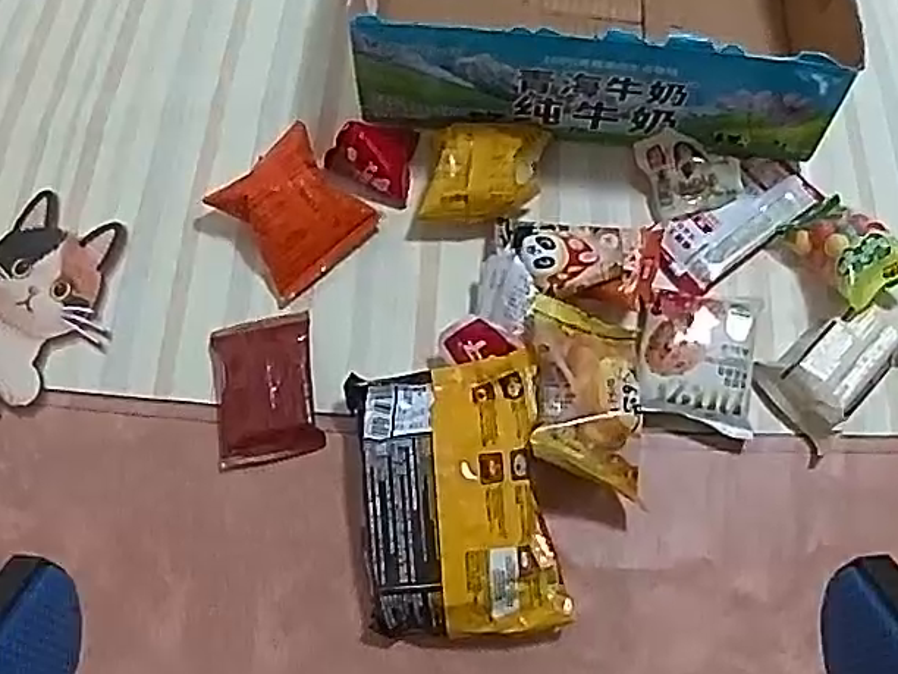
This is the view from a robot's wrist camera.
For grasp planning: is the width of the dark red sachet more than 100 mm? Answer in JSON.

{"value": false}

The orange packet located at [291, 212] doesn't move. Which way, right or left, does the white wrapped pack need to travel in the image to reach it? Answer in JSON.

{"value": "left"}

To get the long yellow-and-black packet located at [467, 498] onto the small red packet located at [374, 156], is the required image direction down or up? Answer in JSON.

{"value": "up"}

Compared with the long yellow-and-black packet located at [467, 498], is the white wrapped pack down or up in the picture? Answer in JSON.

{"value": "up"}

